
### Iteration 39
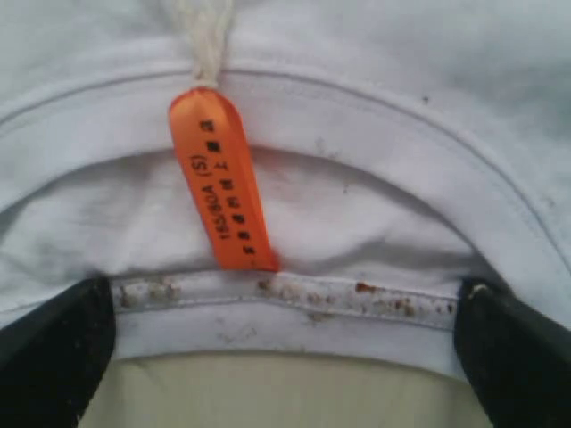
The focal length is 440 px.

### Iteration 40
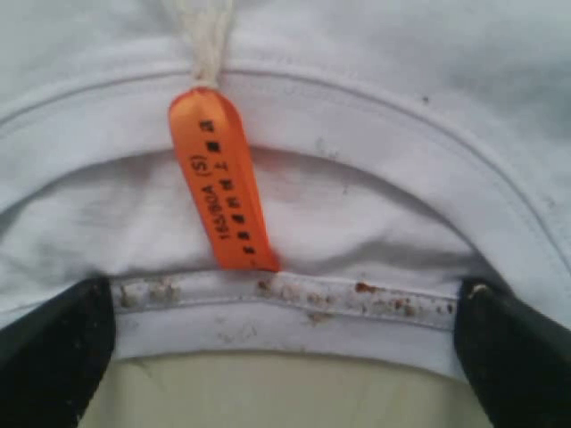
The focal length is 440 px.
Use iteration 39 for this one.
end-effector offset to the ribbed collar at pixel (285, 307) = left: 0.001 meters; up: 0.003 meters; back: 0.003 meters
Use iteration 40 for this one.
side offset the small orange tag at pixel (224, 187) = left: 0.014 meters
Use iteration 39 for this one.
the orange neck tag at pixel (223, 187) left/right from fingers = left: 0.014 meters
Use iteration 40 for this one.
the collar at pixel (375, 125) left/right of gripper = right
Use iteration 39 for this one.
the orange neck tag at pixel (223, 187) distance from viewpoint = 0.092 meters
